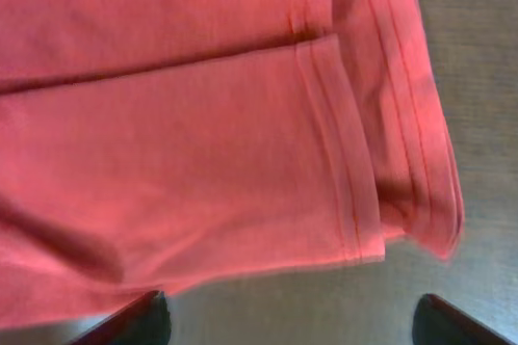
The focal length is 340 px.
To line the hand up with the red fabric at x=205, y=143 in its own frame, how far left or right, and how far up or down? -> left by 3.7 cm, up by 2.8 cm
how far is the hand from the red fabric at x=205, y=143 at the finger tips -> approximately 8.0 cm
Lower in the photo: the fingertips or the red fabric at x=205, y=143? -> the fingertips
